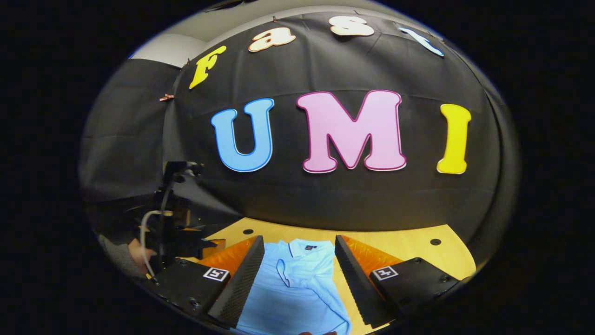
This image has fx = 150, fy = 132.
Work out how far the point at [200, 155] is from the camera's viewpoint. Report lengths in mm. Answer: 695 millimetres.
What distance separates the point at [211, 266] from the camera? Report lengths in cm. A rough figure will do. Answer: 7 centimetres.
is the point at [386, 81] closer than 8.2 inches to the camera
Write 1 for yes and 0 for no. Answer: 0
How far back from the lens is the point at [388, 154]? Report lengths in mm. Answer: 424 millimetres.
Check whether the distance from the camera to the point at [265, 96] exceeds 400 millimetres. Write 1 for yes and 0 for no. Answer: 1
